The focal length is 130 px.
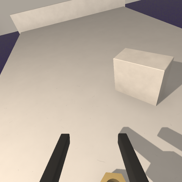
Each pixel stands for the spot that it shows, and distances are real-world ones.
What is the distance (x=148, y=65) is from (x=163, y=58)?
35 millimetres

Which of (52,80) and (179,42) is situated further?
(179,42)

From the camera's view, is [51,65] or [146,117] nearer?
[146,117]

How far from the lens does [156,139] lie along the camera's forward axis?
0.761 feet

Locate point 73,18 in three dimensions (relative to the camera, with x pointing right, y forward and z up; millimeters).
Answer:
(-125, 918, 504)

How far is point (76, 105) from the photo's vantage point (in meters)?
0.323

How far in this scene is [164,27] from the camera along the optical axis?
0.565m

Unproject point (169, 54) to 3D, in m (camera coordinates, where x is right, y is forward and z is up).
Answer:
(0.247, 0.413, 0.116)

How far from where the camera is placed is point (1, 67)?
92.23 inches

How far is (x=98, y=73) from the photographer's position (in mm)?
405

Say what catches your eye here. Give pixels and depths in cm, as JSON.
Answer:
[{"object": "box", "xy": [141, 74], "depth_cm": 25.4}]

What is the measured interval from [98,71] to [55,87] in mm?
141

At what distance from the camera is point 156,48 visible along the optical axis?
452 mm

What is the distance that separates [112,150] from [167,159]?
0.284 feet

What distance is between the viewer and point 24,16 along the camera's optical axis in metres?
0.846

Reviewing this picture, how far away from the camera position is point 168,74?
26.2cm

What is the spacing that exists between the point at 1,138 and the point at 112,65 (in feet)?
1.140
